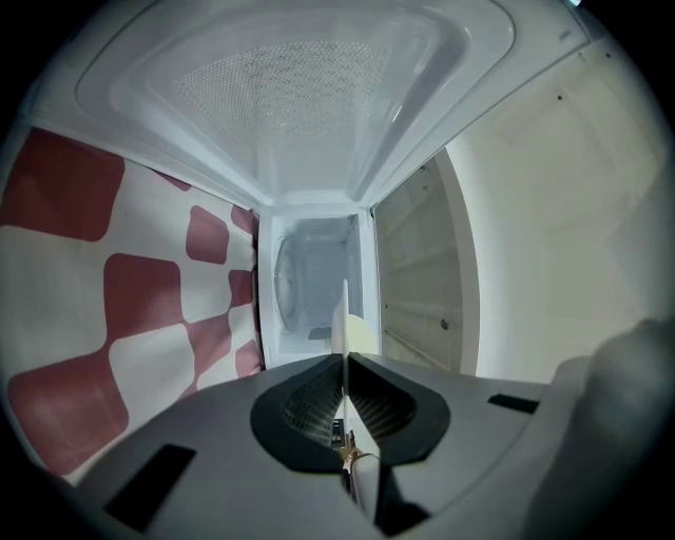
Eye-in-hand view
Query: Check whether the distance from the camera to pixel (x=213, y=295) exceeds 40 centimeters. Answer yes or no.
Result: No
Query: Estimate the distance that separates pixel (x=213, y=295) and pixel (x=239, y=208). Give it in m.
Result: Approximately 0.166 meters.
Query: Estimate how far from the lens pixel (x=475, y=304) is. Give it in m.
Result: Pixel (x=475, y=304) sits about 1.125 meters away.
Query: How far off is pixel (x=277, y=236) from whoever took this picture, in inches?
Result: It's roughly 13.1 inches from the lens.
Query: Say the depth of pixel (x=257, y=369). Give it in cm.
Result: Its depth is about 28.4 centimeters.
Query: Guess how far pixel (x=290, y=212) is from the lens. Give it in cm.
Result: 30.5 centimeters or so.
